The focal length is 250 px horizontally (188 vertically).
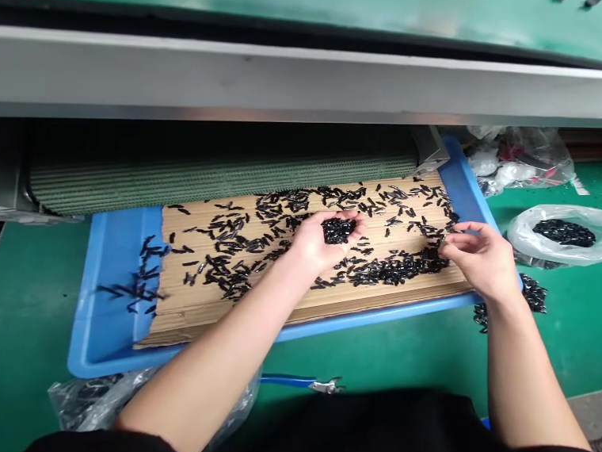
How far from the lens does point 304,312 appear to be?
0.367 metres

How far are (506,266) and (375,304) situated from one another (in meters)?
0.183

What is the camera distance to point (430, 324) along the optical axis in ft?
1.326

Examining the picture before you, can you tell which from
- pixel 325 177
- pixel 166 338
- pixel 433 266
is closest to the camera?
pixel 325 177

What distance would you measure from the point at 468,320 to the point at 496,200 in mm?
320

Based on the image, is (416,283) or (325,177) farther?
(416,283)

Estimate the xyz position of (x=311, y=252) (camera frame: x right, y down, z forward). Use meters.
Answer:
(0.016, 0.045, 0.340)

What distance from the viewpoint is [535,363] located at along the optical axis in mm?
257

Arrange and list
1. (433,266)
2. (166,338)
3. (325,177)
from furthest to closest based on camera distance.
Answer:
1. (433,266)
2. (166,338)
3. (325,177)

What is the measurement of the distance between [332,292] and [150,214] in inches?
12.77

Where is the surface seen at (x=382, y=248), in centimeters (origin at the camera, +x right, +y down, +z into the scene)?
(13.7, 5.0, 41.8)

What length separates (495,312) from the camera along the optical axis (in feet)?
0.939

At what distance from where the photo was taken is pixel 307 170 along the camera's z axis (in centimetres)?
30.9

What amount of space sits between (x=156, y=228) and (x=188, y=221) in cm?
4.9

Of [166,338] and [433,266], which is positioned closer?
[166,338]

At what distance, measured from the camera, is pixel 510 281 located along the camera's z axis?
0.280m

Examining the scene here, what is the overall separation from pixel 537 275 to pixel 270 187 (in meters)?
0.517

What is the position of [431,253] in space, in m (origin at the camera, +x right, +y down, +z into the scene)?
(0.221, 0.064, 0.411)

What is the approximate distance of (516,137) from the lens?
0.412 meters

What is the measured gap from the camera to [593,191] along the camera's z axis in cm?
46.2

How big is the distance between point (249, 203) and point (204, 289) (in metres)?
0.178

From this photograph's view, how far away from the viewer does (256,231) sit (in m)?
0.432
